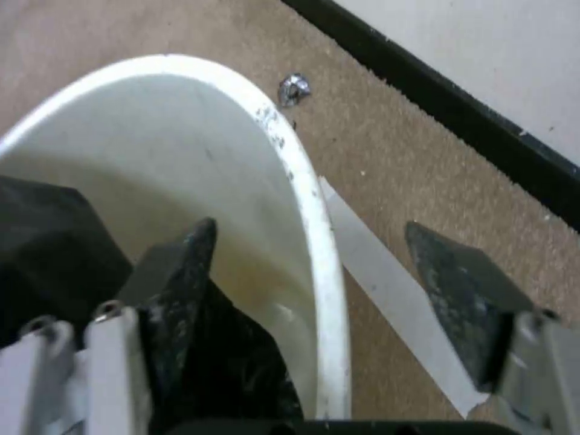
**Say which is more distant from the camera: the spot at x=415, y=174 or the spot at x=515, y=74.**
the spot at x=415, y=174

**Calculate the distance from the spot at x=451, y=409 to the spot at x=415, y=174. [mm]**
222 mm

**depth from camera for the spot at x=409, y=335
[mm]**
339 mm

